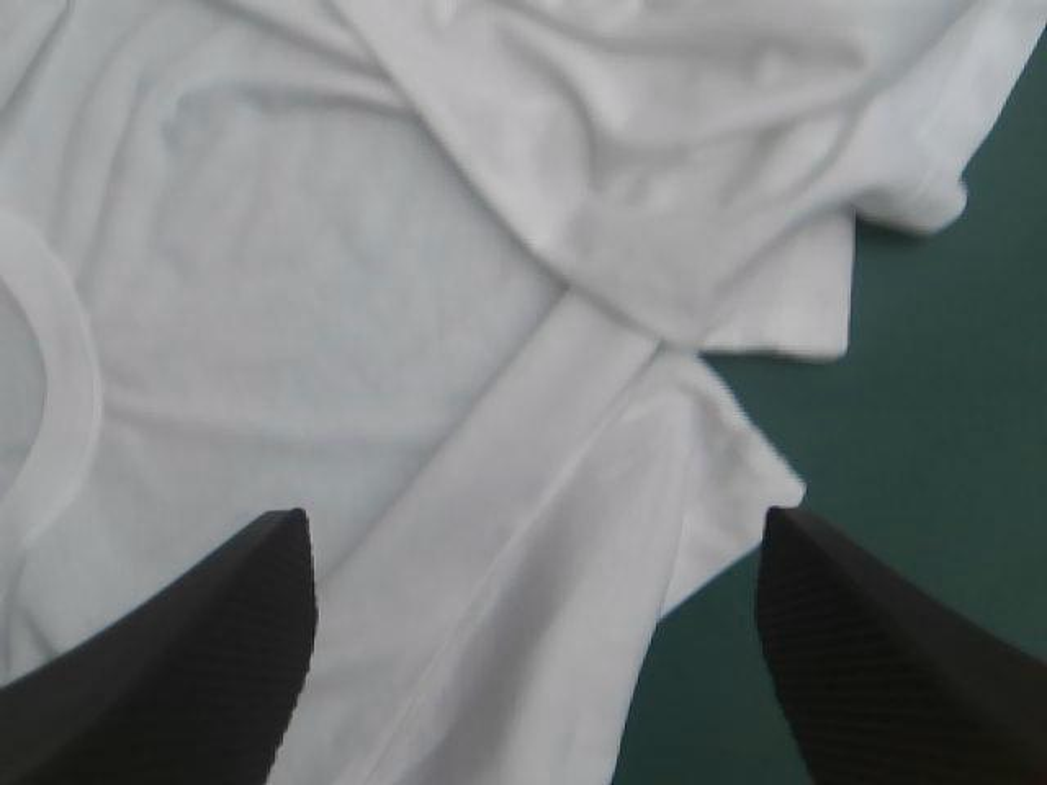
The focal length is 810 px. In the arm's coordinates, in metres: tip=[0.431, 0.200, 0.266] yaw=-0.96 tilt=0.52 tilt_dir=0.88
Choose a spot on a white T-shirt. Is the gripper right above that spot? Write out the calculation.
White T-shirt: pixel (386, 269)
Spot straight below the gripper: (592, 511)
Error right in the picture ≈ -0.083 m
Error up in the picture ≈ 0.091 m
Picture right, in the arm's axes = (cos(yaw), sin(yaw)) = (cos(-0.96), sin(-0.96)) = (0.574, -0.819)
Picture up, in the arm's axes = (-sin(yaw), cos(yaw)) = (0.819, 0.574)
Move = error right × picture right + error up × picture up = -0.083 × (0.574, -0.819) + 0.091 × (0.819, 0.574) = (0.027, 0.120) m
New position = tip + move = (0.431, 0.200) + (0.027, 0.120) = (0.458, 0.320) m
Length of the move = √(0.027² + 0.120²) = 0.123 m
Lined up (within 0.02 m)? 0.123 ≥ 0.02, so no
